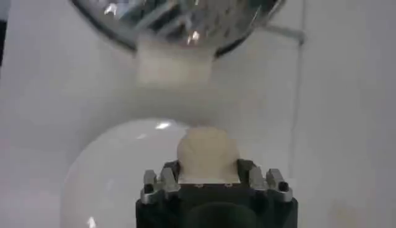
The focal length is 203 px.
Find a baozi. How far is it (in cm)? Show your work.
Pixel: (206, 151)
Edges: (177, 155), (239, 155)
Apparent span = 239 − 177 = 62 px
True span ≈ 6.1 cm
Depth = focal length × true span ÷ apparent span = 203 × 6.1 ÷ 62 = 20.0 cm
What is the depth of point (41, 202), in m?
0.352
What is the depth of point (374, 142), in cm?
54.4
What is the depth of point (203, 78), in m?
0.229
